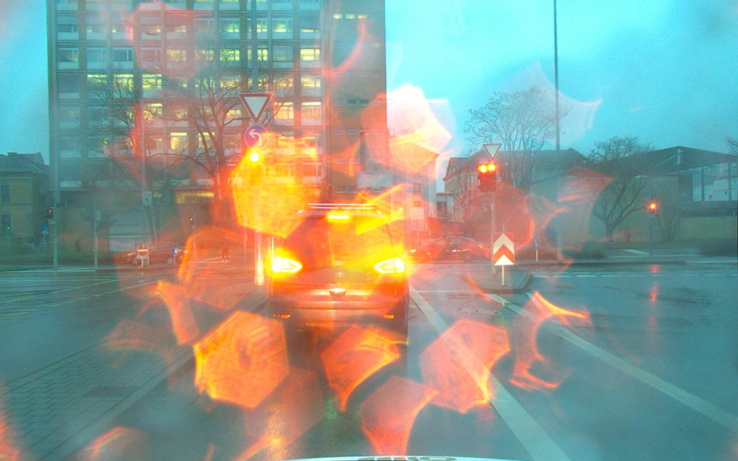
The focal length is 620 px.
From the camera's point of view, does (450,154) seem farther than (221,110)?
Yes

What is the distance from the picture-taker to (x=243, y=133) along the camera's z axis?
15279 millimetres

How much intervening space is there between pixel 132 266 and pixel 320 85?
19.5 m

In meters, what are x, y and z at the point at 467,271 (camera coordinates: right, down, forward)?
(2.31, 1.06, 15.37)

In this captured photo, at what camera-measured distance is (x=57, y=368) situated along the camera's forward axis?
620cm

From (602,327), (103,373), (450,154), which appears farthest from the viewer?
(450,154)

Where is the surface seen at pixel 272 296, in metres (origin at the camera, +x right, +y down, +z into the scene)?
(-1.24, 0.81, 7.51)

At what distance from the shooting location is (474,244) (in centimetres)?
1541

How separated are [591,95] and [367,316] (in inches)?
494

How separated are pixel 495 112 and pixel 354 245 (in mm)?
8702

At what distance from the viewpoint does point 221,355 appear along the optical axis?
742cm

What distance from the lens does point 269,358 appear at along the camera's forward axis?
289 inches

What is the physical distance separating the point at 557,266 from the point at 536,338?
67.8 inches

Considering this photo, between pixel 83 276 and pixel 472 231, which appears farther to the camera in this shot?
pixel 83 276

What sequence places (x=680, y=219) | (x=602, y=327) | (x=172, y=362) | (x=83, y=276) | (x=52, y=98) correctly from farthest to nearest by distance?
(x=52, y=98) → (x=680, y=219) → (x=83, y=276) → (x=602, y=327) → (x=172, y=362)

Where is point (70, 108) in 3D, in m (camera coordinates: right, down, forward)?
(-38.94, -14.36, 79.36)

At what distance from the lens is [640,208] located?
1901 inches

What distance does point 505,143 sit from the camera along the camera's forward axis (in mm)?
18139

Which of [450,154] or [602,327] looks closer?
[602,327]

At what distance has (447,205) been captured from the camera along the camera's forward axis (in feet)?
50.7

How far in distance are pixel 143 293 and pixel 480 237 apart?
21.4 m

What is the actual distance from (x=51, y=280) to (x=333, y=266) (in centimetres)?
5942

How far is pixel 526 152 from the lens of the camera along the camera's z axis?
15087 millimetres
